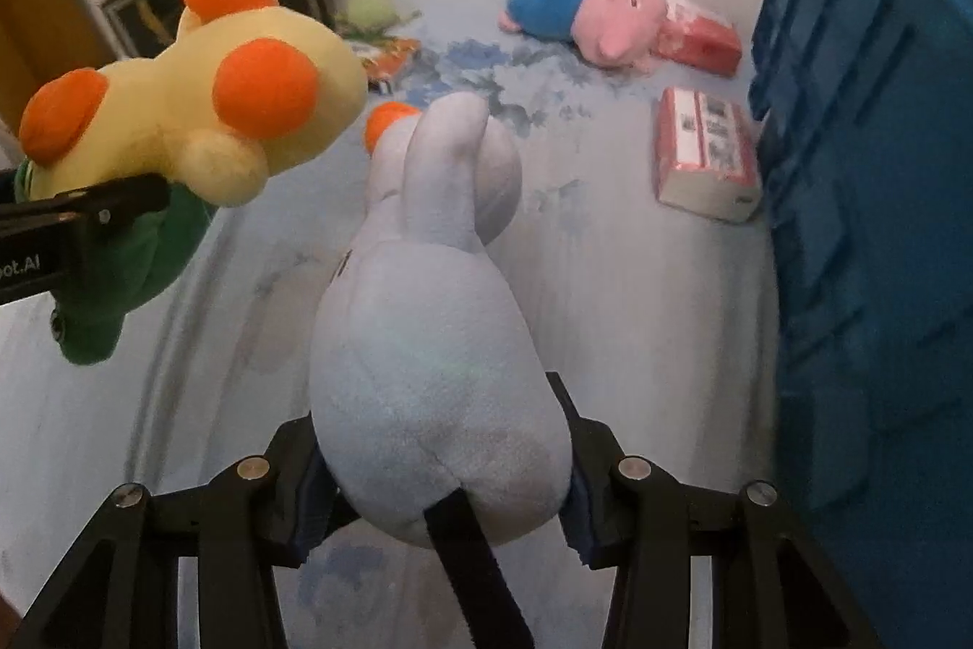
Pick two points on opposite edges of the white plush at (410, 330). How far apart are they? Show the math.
Real size: about 4.4 cm
Opposite edges: (311, 349), (519, 311)
Size in the image = sqrt((519 - 311)^2 + (349 - 311)^2) = 211 px
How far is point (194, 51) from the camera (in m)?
0.138
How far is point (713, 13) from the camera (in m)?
0.429
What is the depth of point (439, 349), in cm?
8.1
